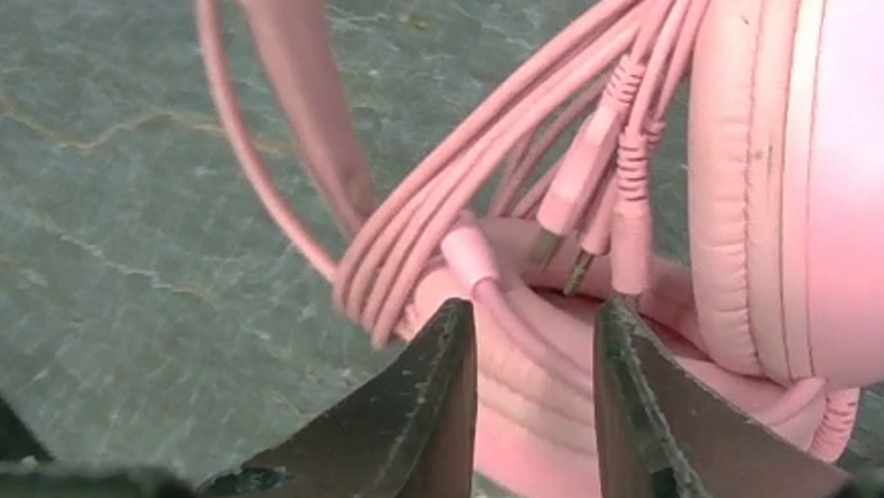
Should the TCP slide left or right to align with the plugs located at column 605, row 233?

Right, no doubt.

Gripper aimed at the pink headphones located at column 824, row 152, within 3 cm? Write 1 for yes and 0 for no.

0

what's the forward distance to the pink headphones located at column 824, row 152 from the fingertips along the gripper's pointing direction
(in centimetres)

I'd say 2.7 cm.

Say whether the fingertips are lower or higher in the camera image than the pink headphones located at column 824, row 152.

In the camera image, the fingertips appear lower than the pink headphones located at column 824, row 152.

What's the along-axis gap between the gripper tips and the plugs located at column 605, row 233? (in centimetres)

About 3.2 cm along the axis.

